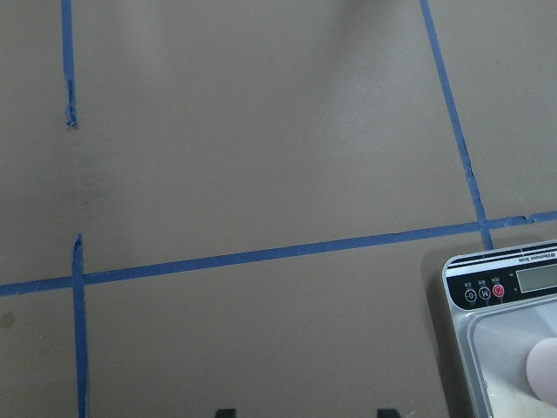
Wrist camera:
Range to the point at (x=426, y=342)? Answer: 38.9 centimeters
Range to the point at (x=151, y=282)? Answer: 37.1 centimeters
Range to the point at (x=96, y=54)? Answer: 41.4 centimeters
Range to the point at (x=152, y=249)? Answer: 37.8 centimeters
